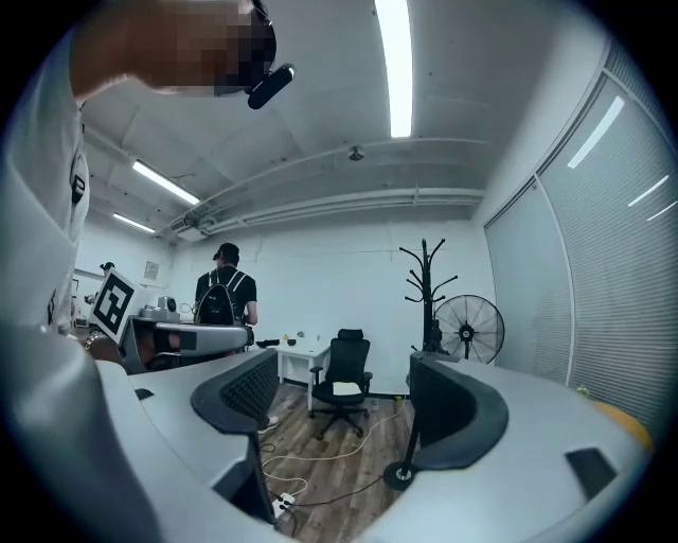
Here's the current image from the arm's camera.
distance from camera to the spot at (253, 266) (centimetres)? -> approximately 280.5 centimetres
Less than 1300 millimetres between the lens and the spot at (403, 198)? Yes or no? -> no
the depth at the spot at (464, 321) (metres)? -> approximately 1.335 metres
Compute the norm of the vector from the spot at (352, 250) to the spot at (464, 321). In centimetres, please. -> approximately 171.2 centimetres
